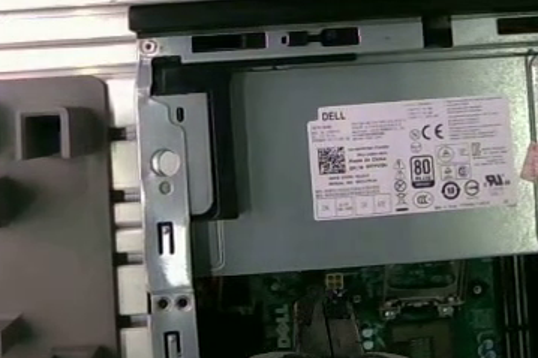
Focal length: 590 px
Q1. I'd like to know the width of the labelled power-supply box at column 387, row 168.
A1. The labelled power-supply box at column 387, row 168: about 7.8 cm.

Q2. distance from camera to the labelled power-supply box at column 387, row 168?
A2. Roughly 22.4 cm from the viewpoint.

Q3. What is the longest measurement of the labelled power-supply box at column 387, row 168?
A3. About 11.1 cm, I think.

